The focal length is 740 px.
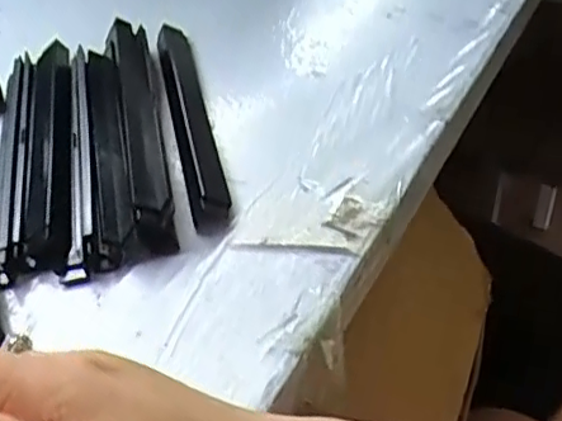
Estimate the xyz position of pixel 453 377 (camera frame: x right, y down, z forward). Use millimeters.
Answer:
(166, 161, 715)

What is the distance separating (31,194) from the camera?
1.331ft

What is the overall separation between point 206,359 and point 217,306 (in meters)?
0.032

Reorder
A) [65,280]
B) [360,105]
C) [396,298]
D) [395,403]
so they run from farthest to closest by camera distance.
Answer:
1. [395,403]
2. [396,298]
3. [360,105]
4. [65,280]

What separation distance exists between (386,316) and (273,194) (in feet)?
0.984

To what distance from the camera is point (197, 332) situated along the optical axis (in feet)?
1.132

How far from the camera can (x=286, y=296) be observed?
0.360 m

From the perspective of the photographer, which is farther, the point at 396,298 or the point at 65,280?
the point at 396,298

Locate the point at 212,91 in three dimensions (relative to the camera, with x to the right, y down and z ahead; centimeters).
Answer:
(-7.5, -13.0, 80.6)

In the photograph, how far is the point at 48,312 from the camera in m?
0.364

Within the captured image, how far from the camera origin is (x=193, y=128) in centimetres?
44.9

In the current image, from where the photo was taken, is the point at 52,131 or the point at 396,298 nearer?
the point at 52,131

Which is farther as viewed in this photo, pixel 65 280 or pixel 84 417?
pixel 65 280

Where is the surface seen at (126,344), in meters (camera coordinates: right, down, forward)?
(-0.074, 0.064, 0.348)

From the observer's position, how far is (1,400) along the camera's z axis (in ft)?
0.700

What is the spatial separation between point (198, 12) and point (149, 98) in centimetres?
32.8

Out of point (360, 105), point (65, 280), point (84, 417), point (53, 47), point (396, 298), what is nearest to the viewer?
point (84, 417)

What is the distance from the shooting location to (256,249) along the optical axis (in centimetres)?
38.3

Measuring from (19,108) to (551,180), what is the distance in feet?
2.272

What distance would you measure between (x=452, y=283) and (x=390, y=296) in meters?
0.064

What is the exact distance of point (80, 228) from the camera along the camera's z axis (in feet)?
1.255

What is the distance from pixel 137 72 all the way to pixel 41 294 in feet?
0.600

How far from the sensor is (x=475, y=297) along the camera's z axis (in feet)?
2.004
